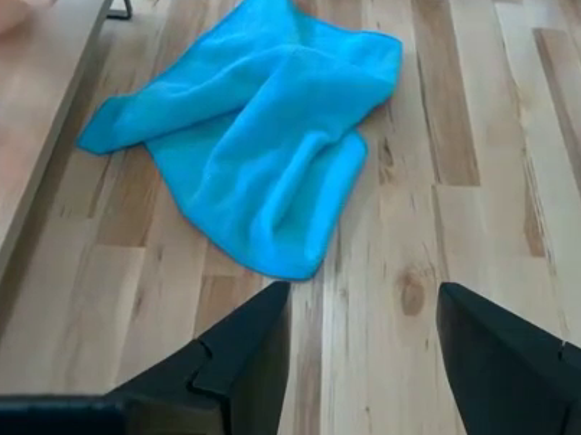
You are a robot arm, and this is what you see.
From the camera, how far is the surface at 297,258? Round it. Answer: 0.34 m or so.
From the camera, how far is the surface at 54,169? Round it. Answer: 0.39 m or so.
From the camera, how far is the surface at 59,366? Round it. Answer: 0.31 m or so.
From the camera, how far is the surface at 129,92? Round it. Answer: 0.43 m or so.
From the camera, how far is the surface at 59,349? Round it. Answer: 0.32 m or so.
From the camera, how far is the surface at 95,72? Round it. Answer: 0.45 m or so.
